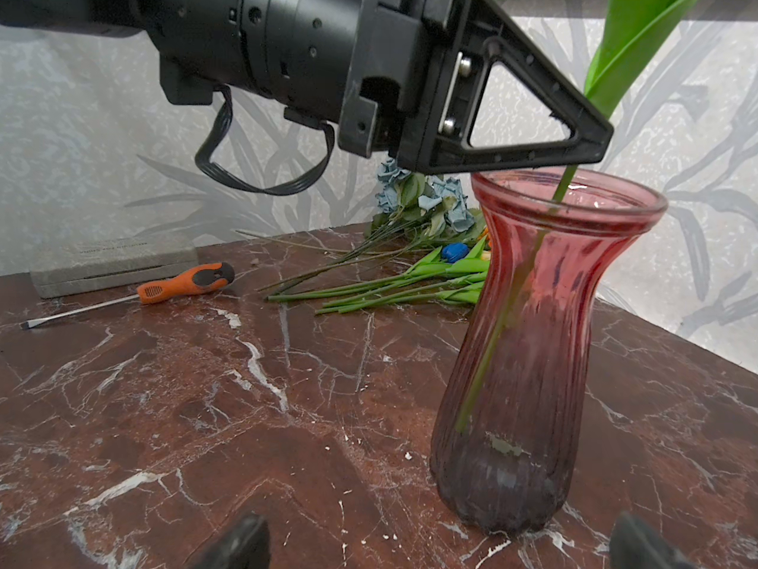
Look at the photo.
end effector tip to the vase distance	147 mm.
